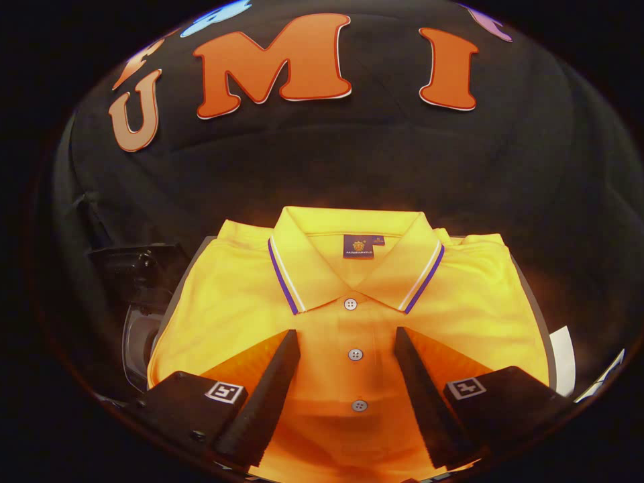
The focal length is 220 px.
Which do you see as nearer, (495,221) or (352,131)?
(352,131)

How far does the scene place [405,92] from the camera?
375 millimetres

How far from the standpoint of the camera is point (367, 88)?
0.38m

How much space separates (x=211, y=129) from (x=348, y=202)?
0.48 metres

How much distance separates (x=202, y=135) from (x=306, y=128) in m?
0.30

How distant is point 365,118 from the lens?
0.44m

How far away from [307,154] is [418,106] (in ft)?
1.08

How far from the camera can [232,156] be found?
1.709ft

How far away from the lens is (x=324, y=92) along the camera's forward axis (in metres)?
0.39

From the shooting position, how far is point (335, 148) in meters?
0.51

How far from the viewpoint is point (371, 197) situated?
61.2 centimetres

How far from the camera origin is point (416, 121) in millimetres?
429

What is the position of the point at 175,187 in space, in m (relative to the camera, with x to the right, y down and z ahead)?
(-0.499, -0.207, 0.578)

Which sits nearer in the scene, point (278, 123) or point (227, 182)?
point (278, 123)

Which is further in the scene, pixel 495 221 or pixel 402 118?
pixel 495 221

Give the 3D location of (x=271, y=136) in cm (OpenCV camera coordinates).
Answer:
(-13.8, -30.9, 48.5)

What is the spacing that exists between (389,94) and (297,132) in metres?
0.26
